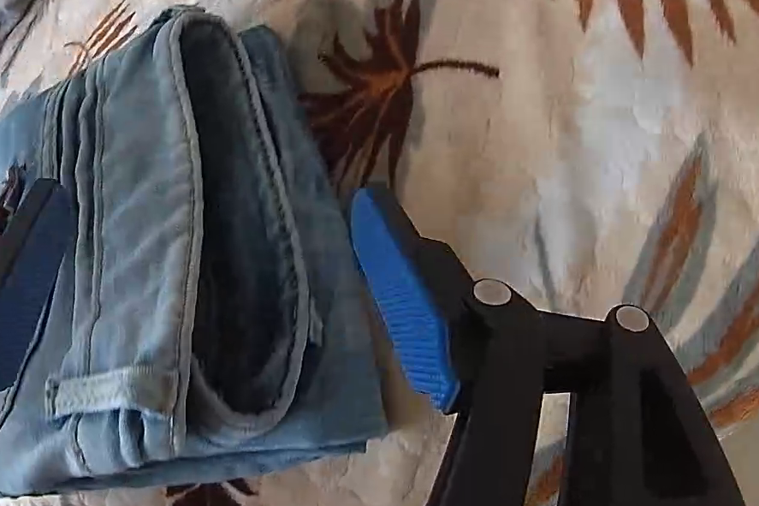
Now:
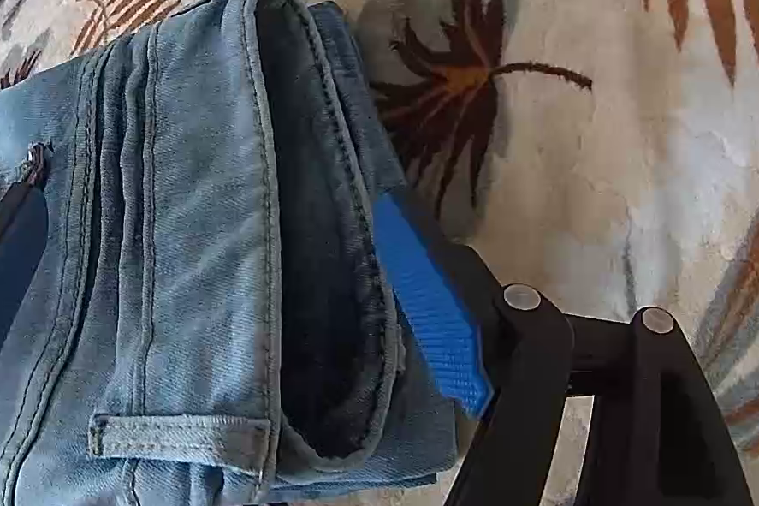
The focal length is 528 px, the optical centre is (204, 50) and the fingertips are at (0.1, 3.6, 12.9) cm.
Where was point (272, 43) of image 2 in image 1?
[205, 65]
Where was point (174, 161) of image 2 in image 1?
[117, 168]
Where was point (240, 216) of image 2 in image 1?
[169, 210]
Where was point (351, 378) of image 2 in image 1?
[271, 348]
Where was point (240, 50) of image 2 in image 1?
[168, 70]
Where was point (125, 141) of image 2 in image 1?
[79, 156]
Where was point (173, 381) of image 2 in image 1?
[110, 346]
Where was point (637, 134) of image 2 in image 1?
[542, 113]
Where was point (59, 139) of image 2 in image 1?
[30, 160]
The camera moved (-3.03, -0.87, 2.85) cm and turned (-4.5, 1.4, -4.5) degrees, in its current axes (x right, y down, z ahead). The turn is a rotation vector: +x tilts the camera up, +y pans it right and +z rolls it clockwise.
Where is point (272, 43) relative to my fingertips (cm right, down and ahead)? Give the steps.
In image 1: (205, 65)
Lens distortion: small
With the camera's turn undone = (205, 65) rotated by (4.5, -1.4, 4.5) degrees = (193, 23)
Shift in x = 193 - 272 = -79 px
Pixels from centre = 193 - 204 = -11 px
Depth = (focal length * move right - pixels from centre * move ahead) / shift = (528 * (-3.03) - (-11) * 2.85) / (-79) = (-1599.84 - (-31.35)) / (-79) = -1568.49 / (-79) = 19.9 cm
Right of the camera = (x - centre x) * depth / focal length = (272 - 204) * 19.9 / 528 = 2.6 cm
Down from the camera = (y - centre y) * depth / focal length = (43 - 50) * 19.9 / 528 = -0.3 cm
From the fingertips = (right, down, depth) - fingertips = (2.6, -0.3, 19.9) - (0.1, 3.6, 12.9) = (2.5, -3.9, 7.0) cm
Would closing now pinch that exact spot? no
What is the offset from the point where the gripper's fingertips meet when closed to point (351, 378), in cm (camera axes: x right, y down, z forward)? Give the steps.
In image 1: (271, 348)
Lens distortion: too large to triangulate
Depth: about 11.8 cm
Right of the camera: about 4.0 cm
Down from the camera: about 8.8 cm
From the fingertips = (right, down, depth) - fingertips = (4.0, 8.8, 11.8) - (0.1, 3.6, 12.9) = (3.9, 5.2, -1.1) cm
Would closing now pinch that exact spot? no
